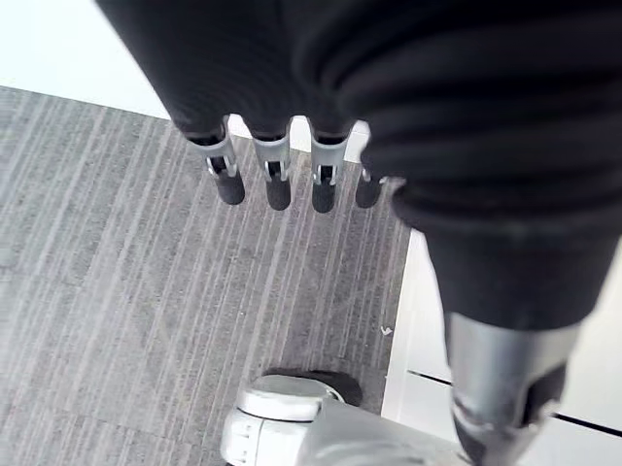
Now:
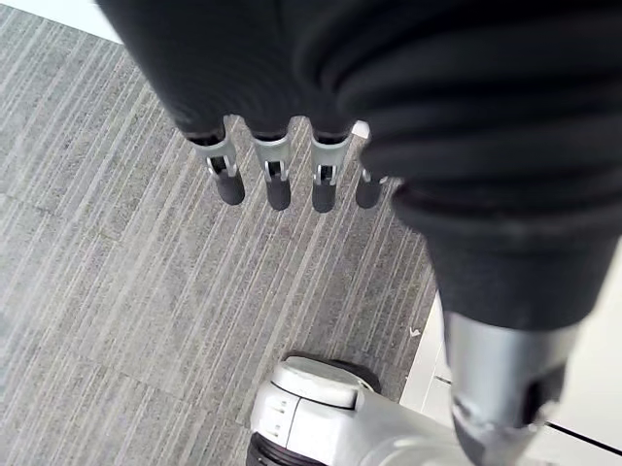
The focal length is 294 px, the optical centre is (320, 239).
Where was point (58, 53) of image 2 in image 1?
[4, 115]
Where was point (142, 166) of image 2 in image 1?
[98, 210]
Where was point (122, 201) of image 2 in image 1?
[82, 246]
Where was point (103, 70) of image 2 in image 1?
[49, 124]
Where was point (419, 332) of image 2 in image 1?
[390, 330]
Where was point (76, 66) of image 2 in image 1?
[22, 124]
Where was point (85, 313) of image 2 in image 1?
[56, 364]
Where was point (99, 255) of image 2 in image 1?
[64, 304]
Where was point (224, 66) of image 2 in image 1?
on the gripper
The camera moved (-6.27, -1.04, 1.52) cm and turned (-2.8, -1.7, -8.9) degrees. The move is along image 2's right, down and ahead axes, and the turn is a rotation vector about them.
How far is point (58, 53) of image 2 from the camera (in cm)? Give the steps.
Match in image 1: (4, 115)
Lens distortion: too large to triangulate
Depth by eye ≈ 65.9 cm
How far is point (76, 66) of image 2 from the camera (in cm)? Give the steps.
Match in image 1: (22, 124)
Lens distortion: small
Corrected for the turn = (22, 124) rotated by (2.8, 1.7, 8.9) degrees = (54, 66)
Parallax in x = 54 - 76 = -22 px
Pixels from centre = 54 - 320 = -266 px
Depth = (focal length × move right - pixels from centre × move ahead) / parallax = (294 × (-6.27) - (-266) × 1.52) / (-22) = (-1843.38 - (-404.32)) / (-22) = -1439.06 / (-22) = 65.4 cm
